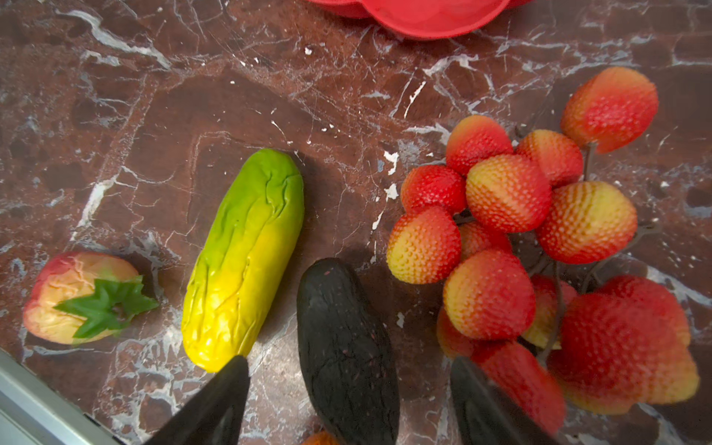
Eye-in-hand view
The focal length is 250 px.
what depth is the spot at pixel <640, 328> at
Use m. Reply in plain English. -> The camera is separated from the spot at pixel <640, 328> by 0.095 m.
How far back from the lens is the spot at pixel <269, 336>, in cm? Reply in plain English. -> The spot at pixel <269, 336> has a depth from the camera of 16.9 cm.
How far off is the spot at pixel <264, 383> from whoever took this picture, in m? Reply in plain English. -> The spot at pixel <264, 383> has a depth from the camera of 0.164 m.
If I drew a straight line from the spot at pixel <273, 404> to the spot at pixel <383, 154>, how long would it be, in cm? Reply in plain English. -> As the crow flies, the spot at pixel <273, 404> to the spot at pixel <383, 154> is 17.5 cm.
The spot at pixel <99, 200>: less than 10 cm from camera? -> no
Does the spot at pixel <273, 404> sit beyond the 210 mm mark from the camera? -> no
